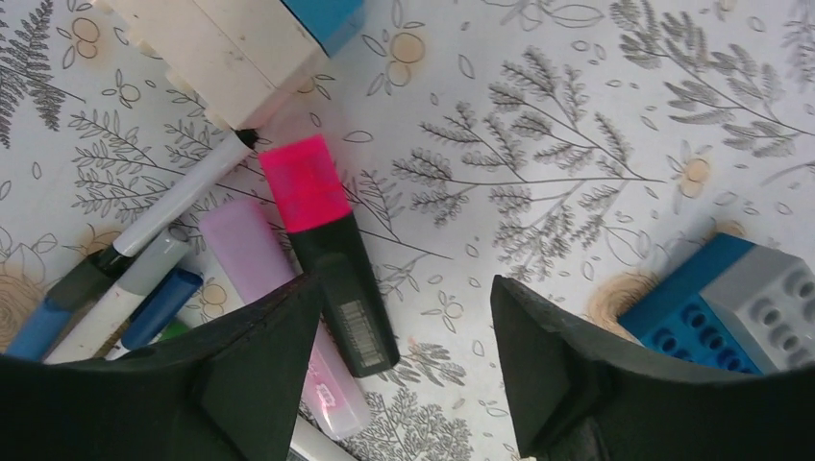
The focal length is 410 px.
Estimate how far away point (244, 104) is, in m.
0.131
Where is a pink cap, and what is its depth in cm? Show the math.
Pixel: (298, 165)
Endpoints: (290, 145), (320, 224)
Span in pixels = √((320 − 290)² + (224 − 145)²) = 85 px
Actual span ≈ 3.1 cm
Distance from the camera = focal length × actual span / span in pixels = 410 × 3.1 / 85 = 15.0 cm
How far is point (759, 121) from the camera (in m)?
0.180
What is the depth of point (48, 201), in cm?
16.3
